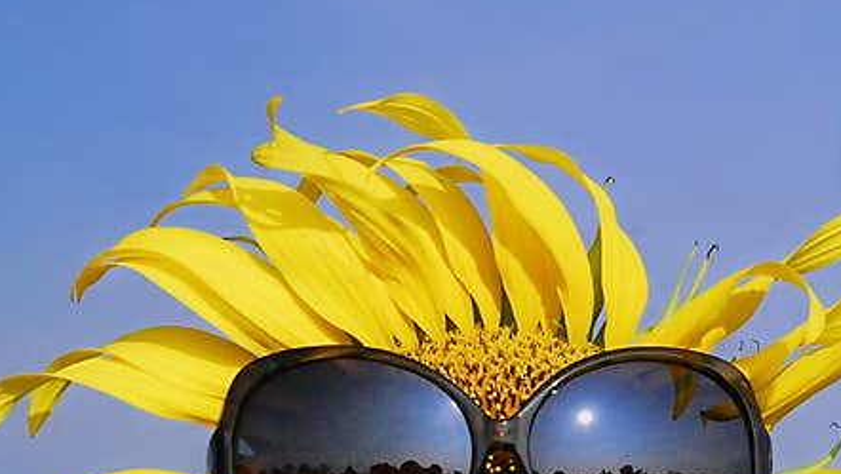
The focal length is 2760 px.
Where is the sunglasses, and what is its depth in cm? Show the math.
Location: (432, 444)
Endpoints: (212, 463), (771, 463)
Apparent span = 771 − 212 = 559 px
Real span ≈ 14.2 cm
Distance = focal length × real span / apparent span = 2760 × 14.2 / 559 = 70.1 cm
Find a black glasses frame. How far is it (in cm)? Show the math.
Location: (482, 452)
Endpoints: (208, 459), (771, 452)
Apparent span = √((771 − 208)² + (459 − 452)²) = 563 px
Real span ≈ 14.2 cm
Distance = focal length × real span / apparent span = 2760 × 14.2 / 563 = 69.6 cm
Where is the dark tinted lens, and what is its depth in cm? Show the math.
Location: (349, 465)
Endpoints: (234, 471), (472, 455)
Apparent span = √((472 − 234)² + (471 − 455)²) = 239 px
Real span ≈ 6.0 cm
Distance = focal length × real span / apparent span = 2760 × 6.0 / 239 = 69.3 cm
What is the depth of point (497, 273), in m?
0.726
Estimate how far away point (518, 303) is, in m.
0.720
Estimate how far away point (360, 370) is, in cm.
69.7
